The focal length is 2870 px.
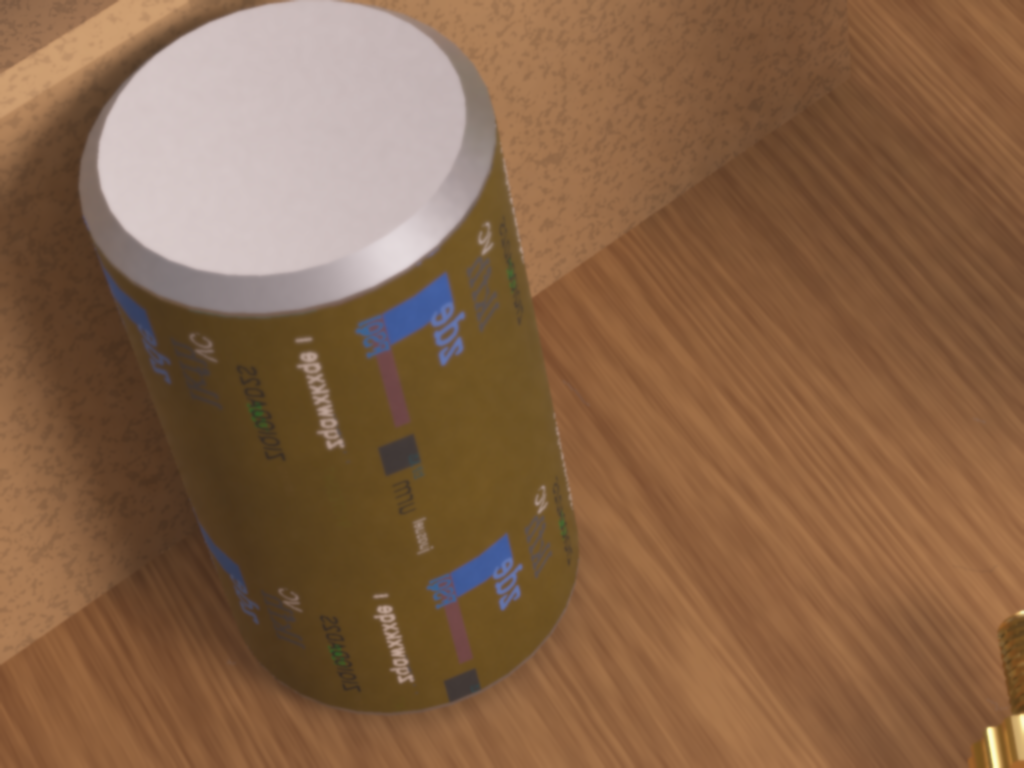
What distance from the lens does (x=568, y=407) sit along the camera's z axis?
0.56m

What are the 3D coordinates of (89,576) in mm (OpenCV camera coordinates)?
(-80, 36, 540)

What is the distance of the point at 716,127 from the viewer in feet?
1.91

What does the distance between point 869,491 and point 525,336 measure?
0.315 ft

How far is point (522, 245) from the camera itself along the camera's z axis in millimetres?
565

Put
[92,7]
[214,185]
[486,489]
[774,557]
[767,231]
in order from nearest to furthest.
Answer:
[214,185] < [486,489] < [774,557] < [767,231] < [92,7]

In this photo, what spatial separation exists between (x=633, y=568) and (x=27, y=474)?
0.370ft

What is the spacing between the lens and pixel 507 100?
0.54 m

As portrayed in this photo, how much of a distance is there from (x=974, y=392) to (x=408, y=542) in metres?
0.13

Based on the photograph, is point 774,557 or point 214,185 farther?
point 774,557

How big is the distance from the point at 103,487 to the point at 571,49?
0.392 feet

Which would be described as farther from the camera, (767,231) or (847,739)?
(767,231)

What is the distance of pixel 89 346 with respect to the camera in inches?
19.78

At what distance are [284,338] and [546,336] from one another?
14.5 cm

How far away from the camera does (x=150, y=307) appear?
1.435ft

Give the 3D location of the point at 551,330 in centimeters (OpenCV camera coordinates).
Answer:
(0.8, -1.1, 57.1)

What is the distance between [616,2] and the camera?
0.54 meters

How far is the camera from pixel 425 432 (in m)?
0.46

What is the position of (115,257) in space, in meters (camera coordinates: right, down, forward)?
(-0.060, -0.019, 0.437)

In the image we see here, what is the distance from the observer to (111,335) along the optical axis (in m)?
0.50

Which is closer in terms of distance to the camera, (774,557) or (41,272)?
(41,272)

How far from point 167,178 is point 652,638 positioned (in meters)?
0.14

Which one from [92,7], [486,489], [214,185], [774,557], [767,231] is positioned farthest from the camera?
[92,7]
